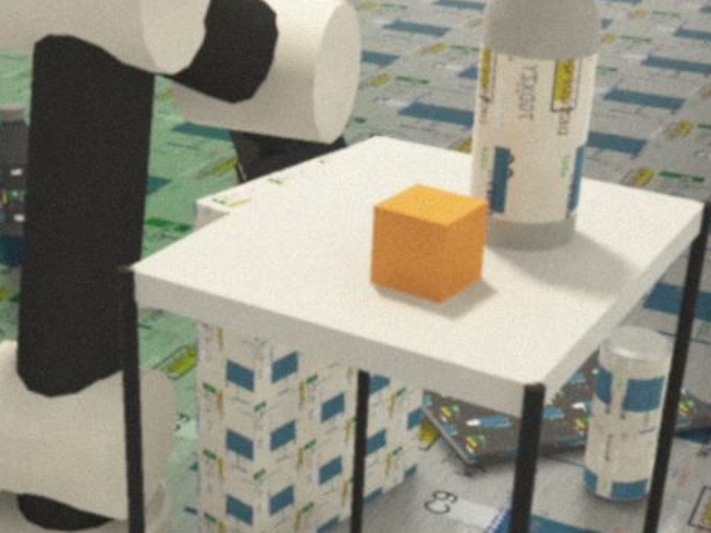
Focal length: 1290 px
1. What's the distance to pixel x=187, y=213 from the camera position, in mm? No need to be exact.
1561 mm.
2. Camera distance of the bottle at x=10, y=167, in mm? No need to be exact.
1441 mm.
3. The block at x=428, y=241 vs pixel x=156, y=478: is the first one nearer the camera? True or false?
True.
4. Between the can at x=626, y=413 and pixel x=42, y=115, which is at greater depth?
The can at x=626, y=413.
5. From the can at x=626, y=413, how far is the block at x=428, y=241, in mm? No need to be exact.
472 mm.
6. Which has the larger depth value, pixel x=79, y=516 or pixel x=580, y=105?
Pixel x=79, y=516.
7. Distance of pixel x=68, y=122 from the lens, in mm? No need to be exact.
827 mm.
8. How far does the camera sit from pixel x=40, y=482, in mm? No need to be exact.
872 mm.
